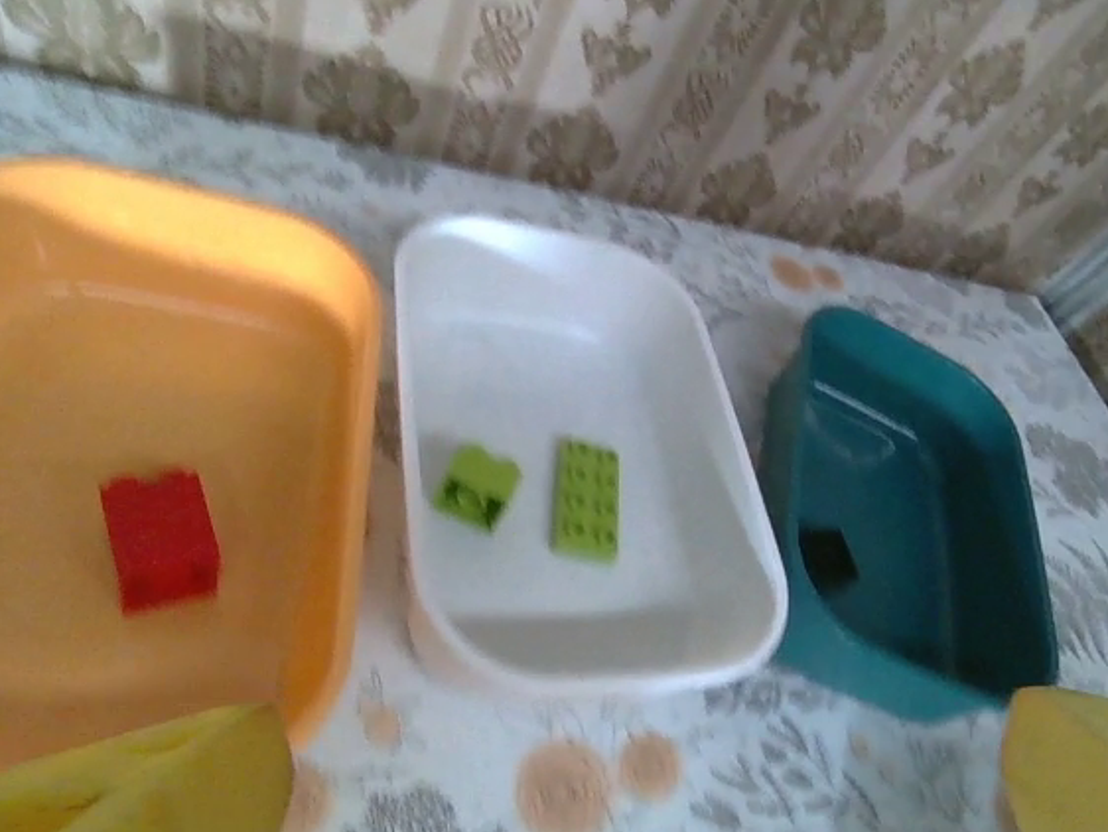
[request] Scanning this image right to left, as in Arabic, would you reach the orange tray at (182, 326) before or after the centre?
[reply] after
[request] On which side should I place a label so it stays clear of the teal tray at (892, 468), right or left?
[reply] left
